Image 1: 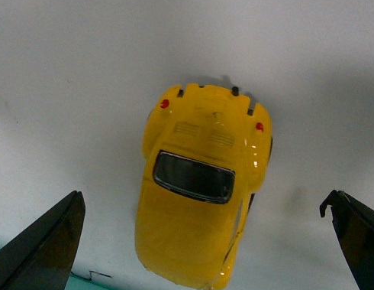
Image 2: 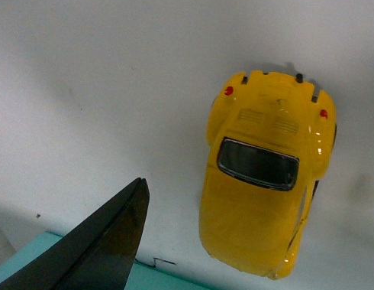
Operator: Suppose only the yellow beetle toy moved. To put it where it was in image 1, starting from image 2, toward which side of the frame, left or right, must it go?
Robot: Left
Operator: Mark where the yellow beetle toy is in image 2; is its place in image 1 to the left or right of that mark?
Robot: Left
